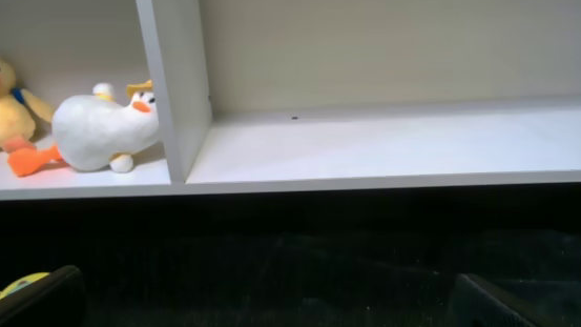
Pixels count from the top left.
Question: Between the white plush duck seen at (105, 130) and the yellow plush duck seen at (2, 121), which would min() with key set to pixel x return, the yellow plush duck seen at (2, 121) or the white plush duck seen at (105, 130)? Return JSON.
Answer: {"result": "the yellow plush duck"}

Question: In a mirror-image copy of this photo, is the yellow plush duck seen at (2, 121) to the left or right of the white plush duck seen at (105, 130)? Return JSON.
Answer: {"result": "right"}

